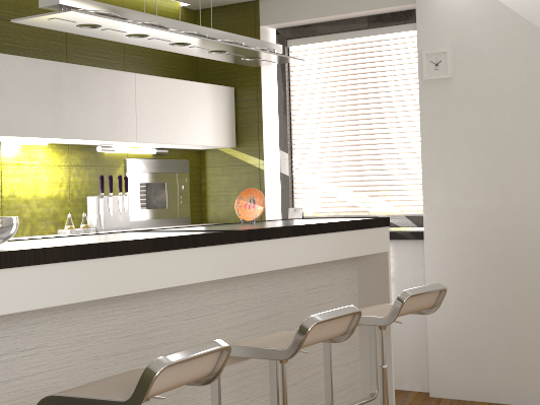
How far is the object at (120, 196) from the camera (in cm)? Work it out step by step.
Endpoints: (119, 175), (120, 212)
Physical size ≈ 23.2 cm
Size in the image = √((120 − 119)² + (212 − 175)²) = 37 px
Focal length ≈ 900 px
Depth = focal length × physical size ÷ size in the image = 900 × 23.2 ÷ 37 = 564.3 cm
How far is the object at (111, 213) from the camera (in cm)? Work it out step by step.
Endpoints: (86, 213), (128, 213)
Physical size ≈ 26.2 cm
Size in the image = 128 − 86 = 42 px
Depth = focal length × physical size ÷ size in the image = 900 × 26.2 ÷ 42 = 561.4 cm
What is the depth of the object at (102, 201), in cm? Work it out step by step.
Endpoints: (100, 175), (102, 229)
Physical size ≈ 33.0 cm
Size in the image = √((102 − 100)² + (229 − 175)²) = 54 px
Depth = focal length × physical size ÷ size in the image = 900 × 33.0 ÷ 54 = 550.0 cm
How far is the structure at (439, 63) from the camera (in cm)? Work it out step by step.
Endpoints: (437, 50), (437, 79)
Physical size ≈ 17.4 cm
Size in the image = 79 − 50 = 29 px
Depth = focal length × physical size ÷ size in the image = 900 × 17.4 ÷ 29 = 540.0 cm
